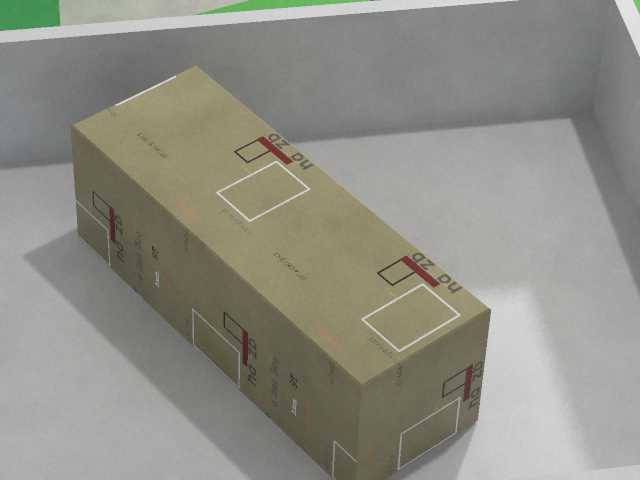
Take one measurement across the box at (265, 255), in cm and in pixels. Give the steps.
Physical size ≈ 20.9 cm
Opposite edges: (109, 108), (454, 434)
Size in pixels = √((454 - 109)² + (434 - 108)²) = 475 px
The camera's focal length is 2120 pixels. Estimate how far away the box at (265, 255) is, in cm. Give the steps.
Distance from the camera = focal length · physical size / size in pixels = 2120 · 20.9 / 475 = 93.3 cm
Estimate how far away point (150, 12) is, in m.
2.549
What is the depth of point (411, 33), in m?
0.995
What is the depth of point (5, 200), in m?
0.988
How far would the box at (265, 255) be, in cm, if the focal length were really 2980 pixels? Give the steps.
Distance from the camera = focal length · physical size / size in pixels = 2980 · 20.9 / 475 = 131.1 cm
